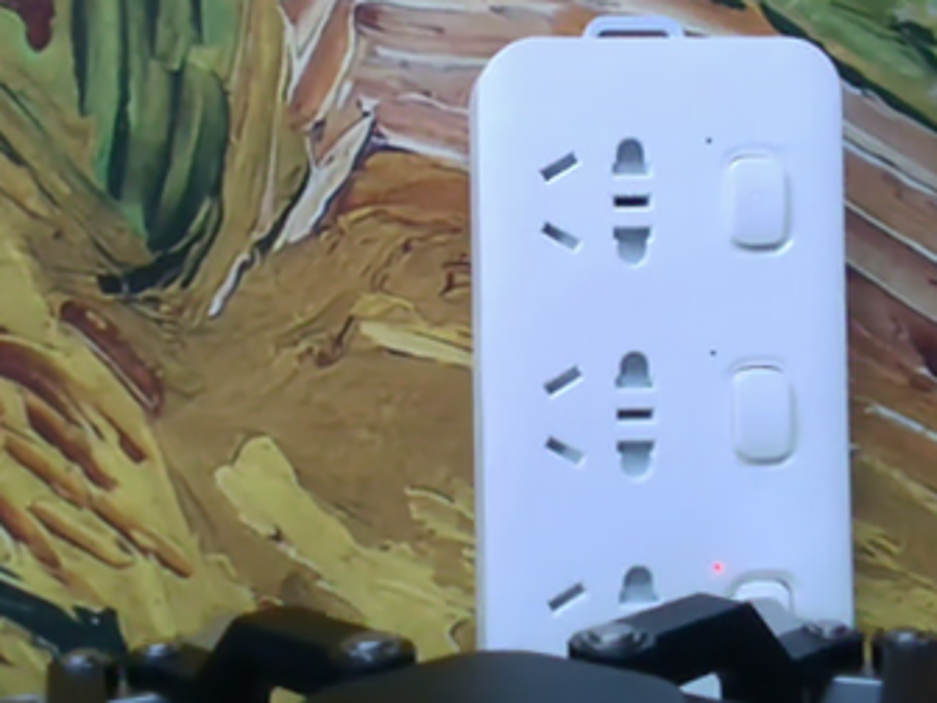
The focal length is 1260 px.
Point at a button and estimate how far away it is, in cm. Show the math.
Pixel: (757, 205)
Edge pixels: (757, 152), (757, 249)
Size in pixels = 249 − 152 = 97 px
True size ≈ 1.9 cm
Depth = focal length × true size ÷ size in pixels = 1260 × 1.9 ÷ 97 = 24.7 cm
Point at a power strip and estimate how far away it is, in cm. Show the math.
Pixel: (659, 330)
Edge pixels: (474, 337), (845, 328)
Size in pixels = √((845 − 474)² + (337 − 328)²) = 371 px
True size ≈ 7.3 cm
Depth = focal length × true size ÷ size in pixels = 1260 × 7.3 ÷ 371 = 24.8 cm
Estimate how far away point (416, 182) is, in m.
0.268
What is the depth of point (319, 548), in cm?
26.5
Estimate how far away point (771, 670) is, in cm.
15.2
